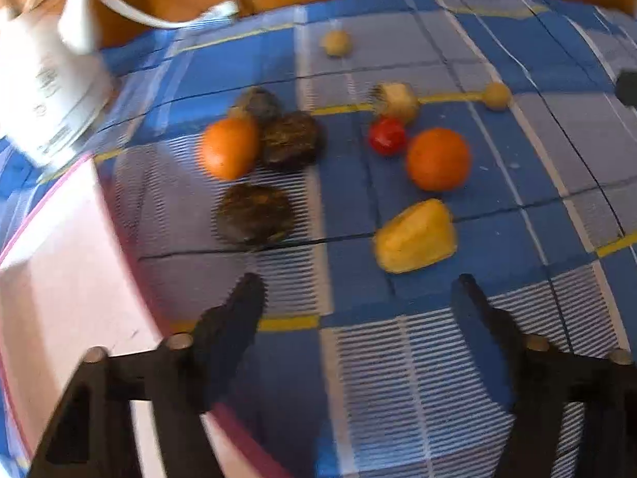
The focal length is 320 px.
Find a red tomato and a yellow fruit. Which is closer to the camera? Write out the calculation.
Red tomato: pixel (387, 136), depth ≈ 20.4 cm
Yellow fruit: pixel (415, 235), depth ≈ 15.6 cm
Depths: 15.6 < 20.4
Closer: yellow fruit
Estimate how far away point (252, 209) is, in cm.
16.4
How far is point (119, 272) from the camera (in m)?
0.168
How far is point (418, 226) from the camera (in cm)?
15.7
